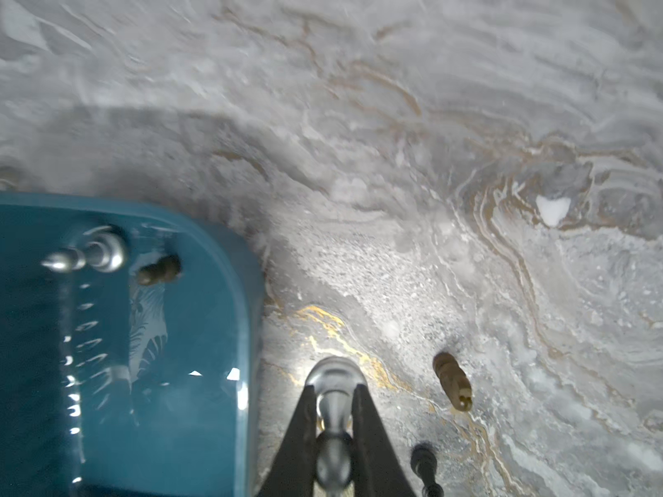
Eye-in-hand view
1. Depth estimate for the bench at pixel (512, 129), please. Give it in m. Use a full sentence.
From the lens, the bench at pixel (512, 129) is about 0.172 meters away.
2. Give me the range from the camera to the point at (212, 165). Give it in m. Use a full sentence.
The camera sees the point at (212, 165) at a depth of 0.183 meters.
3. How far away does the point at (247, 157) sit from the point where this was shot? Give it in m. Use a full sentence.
From the lens, the point at (247, 157) is about 0.181 meters away.
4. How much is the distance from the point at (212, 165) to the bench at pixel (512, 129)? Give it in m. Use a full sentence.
The point at (212, 165) and the bench at pixel (512, 129) are 0.193 meters apart.
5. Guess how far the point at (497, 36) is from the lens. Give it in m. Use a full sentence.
Looking through the camera, the point at (497, 36) is about 0.166 meters away.
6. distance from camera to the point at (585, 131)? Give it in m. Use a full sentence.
The point at (585, 131) has a depth from the camera of 0.170 meters.
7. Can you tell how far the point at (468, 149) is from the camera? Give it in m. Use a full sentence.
The distance between the lens and the point at (468, 149) is 0.174 meters.
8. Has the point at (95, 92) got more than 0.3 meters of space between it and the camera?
no
